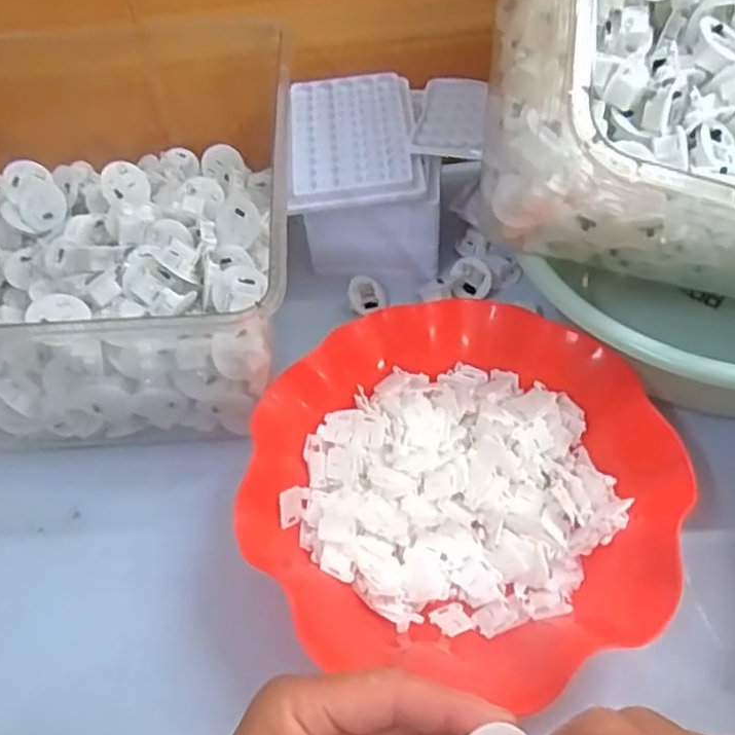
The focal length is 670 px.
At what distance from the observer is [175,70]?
553 mm

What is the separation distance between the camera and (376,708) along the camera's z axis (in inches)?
8.83

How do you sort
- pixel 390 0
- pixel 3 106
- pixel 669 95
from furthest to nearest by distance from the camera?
pixel 3 106 → pixel 390 0 → pixel 669 95

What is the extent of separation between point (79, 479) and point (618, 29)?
0.419 meters

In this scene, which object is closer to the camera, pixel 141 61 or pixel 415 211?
pixel 415 211

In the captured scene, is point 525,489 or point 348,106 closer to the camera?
point 525,489

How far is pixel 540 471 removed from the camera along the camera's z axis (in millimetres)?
384

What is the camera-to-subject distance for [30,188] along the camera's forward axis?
0.478m

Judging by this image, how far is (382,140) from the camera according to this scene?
1.580ft

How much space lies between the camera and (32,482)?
16.78 inches

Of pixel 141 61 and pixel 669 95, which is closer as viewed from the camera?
pixel 669 95

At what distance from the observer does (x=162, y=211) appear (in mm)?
432

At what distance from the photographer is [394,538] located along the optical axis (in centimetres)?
37.0

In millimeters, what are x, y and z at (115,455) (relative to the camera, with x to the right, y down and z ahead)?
(-162, 57, 435)

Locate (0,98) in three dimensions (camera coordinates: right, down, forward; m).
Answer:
(-0.319, -0.234, 0.596)

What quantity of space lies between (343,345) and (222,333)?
3.22 inches

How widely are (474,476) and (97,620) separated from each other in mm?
229

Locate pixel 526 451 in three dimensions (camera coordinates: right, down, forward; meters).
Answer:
(0.092, 0.049, 0.387)

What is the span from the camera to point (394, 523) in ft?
1.216

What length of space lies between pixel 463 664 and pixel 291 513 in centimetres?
11.7

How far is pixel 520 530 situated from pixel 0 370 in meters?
0.332

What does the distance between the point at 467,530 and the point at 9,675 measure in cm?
26.2

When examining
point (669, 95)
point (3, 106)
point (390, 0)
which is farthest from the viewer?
point (3, 106)
